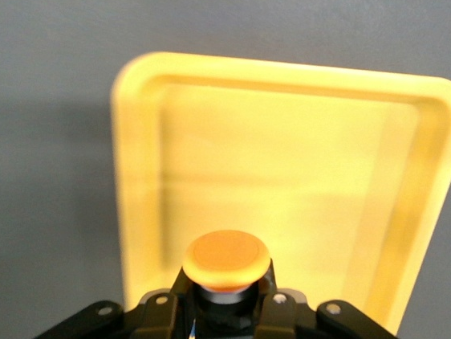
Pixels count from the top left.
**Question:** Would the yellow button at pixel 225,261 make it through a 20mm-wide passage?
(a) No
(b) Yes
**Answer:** (a) No

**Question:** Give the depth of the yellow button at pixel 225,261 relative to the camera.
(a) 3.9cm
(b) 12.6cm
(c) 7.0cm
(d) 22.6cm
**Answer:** (b) 12.6cm

